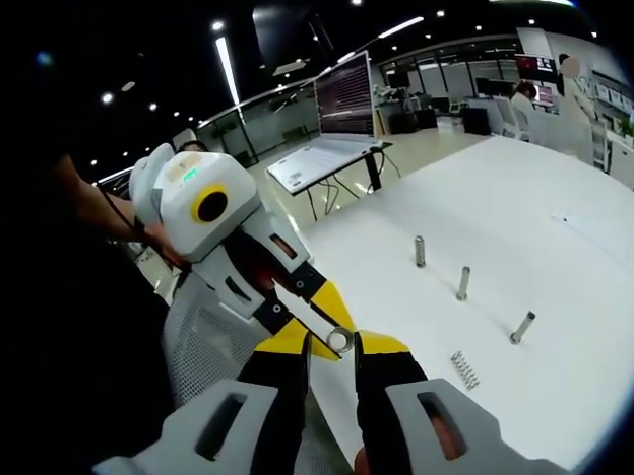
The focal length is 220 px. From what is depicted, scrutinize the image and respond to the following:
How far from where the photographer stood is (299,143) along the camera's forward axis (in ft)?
18.289

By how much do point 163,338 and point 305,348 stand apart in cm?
18.9

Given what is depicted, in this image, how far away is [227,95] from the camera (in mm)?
4379

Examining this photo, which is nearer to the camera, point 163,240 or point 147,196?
point 147,196

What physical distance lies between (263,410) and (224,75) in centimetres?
541.8

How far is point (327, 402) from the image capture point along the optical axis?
0.672 ft

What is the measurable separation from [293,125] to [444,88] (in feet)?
13.606

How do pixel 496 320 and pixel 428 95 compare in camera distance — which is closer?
pixel 496 320

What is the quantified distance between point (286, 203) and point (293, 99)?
3.807 metres

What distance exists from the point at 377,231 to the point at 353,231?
0.058m

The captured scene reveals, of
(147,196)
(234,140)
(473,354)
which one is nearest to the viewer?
(147,196)

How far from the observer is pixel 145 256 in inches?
143.65

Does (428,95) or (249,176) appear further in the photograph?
(428,95)

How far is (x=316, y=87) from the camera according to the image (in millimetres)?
639

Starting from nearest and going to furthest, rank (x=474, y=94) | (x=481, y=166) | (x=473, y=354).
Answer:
(x=473, y=354)
(x=481, y=166)
(x=474, y=94)

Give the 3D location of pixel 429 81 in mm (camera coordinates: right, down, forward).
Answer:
(2727, -3917, 3757)

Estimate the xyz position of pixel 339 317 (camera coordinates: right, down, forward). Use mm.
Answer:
(16, 57, 145)

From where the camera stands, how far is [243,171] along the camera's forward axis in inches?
5.20

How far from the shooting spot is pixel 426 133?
3875mm

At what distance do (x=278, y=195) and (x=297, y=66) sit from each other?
12.167ft

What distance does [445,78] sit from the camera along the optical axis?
3427 millimetres

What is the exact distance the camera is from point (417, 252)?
0.312m

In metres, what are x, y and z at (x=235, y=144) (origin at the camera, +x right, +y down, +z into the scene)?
(-2.331, -2.619, 5.371)
